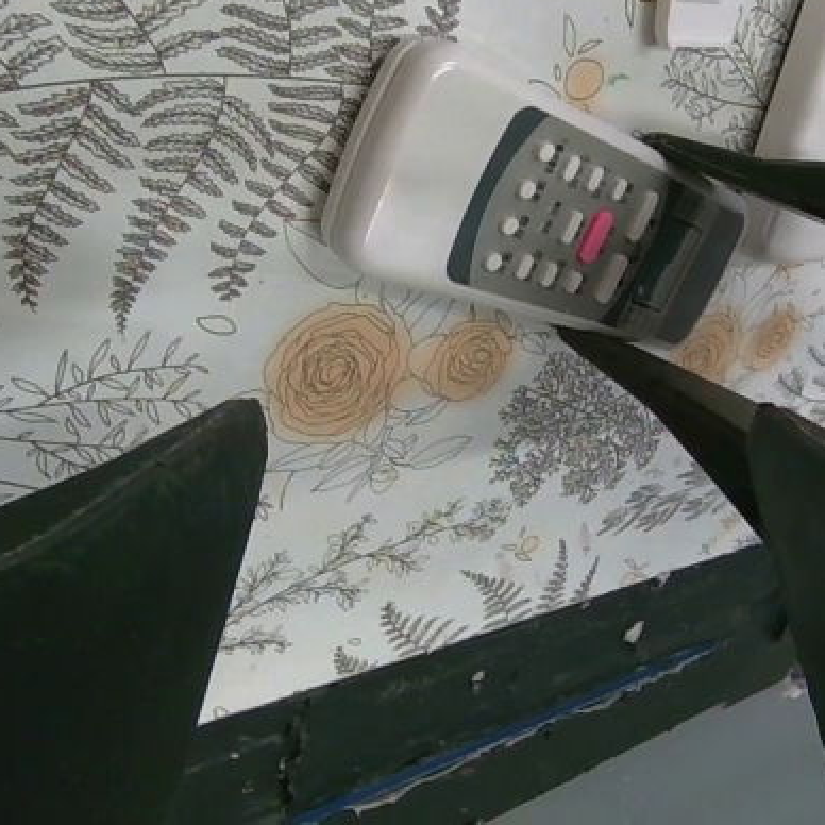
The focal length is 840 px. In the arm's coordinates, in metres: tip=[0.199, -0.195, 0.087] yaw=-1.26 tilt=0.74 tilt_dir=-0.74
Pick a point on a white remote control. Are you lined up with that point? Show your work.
White remote control: pixel (481, 192)
Going straight down, the gripper lands at: (325, 278)
Gap right in the picture ≈ 0.033 m
Gap up in the picture ≈ 0.020 m
Picture right, in the arm's axes = (cos(yaw), sin(yaw)) = (cos(-1.26), sin(-1.26)) = (0.306, -0.952)
Picture up, in the arm's axes = (-sin(yaw), cos(yaw)) = (0.952, 0.306)
Move = gap right × picture right + gap up × picture up = 0.033 × (0.306, -0.952) + 0.020 × (0.952, 0.306) = (0.029, -0.025) m
New position = tip + move = (0.199, -0.195) + (0.029, -0.025) = (0.228, -0.220) m
Distance to move = √(0.029² + (-0.025)²) = 0.038 m
Lined up (within 0.02 m)? 0.038 ≥ 0.02, so no
